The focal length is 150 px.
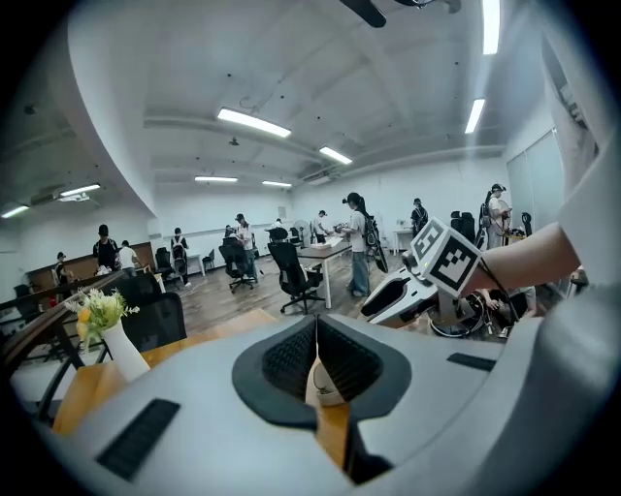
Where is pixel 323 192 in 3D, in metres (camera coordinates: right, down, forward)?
(0.459, -2.295, 5.936)

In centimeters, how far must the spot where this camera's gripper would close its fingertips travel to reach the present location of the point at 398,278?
17.4

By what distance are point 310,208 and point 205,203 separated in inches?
167.82

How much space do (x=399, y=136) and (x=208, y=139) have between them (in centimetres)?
522.5

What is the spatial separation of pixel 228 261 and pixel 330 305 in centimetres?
231.4

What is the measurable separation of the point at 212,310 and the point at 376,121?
5.722 metres

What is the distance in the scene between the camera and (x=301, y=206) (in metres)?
6.789

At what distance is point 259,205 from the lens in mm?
5965

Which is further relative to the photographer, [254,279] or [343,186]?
[343,186]

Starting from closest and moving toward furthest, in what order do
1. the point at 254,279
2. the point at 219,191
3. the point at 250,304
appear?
1. the point at 250,304
2. the point at 254,279
3. the point at 219,191

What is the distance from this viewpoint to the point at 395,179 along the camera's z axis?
13.696 ft

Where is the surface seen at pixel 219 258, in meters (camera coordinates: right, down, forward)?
(-3.554, 0.447, 5.043)

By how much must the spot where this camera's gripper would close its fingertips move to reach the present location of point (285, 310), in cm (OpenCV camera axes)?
(-41.7, 92.1, 198.5)

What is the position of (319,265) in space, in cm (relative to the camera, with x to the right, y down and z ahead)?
(10.0, 27.8, 206.6)

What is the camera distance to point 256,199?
5.830 metres

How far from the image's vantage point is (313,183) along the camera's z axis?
231.48 inches

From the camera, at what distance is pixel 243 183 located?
5.043m

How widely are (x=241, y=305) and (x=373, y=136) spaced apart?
5.591m

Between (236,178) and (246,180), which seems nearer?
(236,178)

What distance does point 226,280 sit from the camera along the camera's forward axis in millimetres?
3716

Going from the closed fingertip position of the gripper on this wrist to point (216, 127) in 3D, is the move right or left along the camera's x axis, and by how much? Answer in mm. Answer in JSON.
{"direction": "left", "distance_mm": 1977}

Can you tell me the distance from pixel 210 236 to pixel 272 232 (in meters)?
4.424

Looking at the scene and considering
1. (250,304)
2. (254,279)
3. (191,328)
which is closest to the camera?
(191,328)

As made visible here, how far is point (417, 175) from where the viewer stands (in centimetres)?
370.5

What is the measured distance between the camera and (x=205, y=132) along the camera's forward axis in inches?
89.75

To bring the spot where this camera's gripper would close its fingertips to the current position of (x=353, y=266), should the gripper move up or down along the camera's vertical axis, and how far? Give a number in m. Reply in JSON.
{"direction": "down", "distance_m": 0.263}

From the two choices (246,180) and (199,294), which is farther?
(246,180)
